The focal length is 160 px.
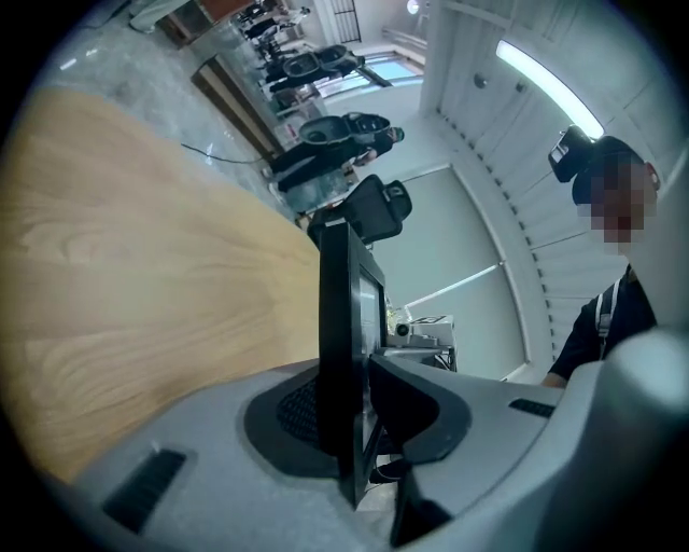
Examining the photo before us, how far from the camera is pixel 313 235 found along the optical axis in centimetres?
120.7

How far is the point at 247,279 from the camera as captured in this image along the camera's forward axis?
0.821 ft

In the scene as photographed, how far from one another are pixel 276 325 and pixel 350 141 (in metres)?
1.630

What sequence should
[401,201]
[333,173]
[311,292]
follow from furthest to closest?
[333,173] → [401,201] → [311,292]

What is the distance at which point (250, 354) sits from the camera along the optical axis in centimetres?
20.3

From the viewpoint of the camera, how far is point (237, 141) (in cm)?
105.0

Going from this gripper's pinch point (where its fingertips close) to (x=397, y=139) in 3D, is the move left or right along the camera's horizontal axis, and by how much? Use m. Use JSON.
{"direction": "right", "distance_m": 0.532}

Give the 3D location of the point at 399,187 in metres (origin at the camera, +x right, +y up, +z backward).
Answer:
(0.353, 0.612, -1.001)

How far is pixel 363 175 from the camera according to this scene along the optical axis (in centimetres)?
202.0

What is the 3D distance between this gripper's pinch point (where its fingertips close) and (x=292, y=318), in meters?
0.277

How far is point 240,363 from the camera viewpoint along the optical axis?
0.591 feet

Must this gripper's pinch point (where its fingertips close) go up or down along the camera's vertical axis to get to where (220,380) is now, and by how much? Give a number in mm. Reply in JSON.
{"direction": "down", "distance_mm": 67}

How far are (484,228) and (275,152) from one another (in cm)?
293.1

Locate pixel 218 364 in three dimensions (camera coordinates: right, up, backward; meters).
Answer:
(-0.153, -0.104, -0.148)

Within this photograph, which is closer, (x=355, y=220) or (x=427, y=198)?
(x=355, y=220)

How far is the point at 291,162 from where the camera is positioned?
1380mm

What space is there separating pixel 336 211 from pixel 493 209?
2.188m

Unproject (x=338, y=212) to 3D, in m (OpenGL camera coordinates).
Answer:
(-0.070, 0.481, -1.174)

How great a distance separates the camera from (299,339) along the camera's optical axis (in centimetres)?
34.5

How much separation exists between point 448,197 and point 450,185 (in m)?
0.207

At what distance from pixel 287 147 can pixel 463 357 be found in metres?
3.639

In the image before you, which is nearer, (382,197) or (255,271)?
(255,271)

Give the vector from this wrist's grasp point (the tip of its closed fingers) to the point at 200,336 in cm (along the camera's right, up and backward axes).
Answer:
(-17.4, -1.5, -3.1)

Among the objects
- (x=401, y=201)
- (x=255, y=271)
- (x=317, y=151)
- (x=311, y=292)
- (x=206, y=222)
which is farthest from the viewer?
(x=317, y=151)

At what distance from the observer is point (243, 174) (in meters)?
1.091

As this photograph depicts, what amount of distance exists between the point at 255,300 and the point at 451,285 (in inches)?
87.55

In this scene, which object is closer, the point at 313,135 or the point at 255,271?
the point at 255,271
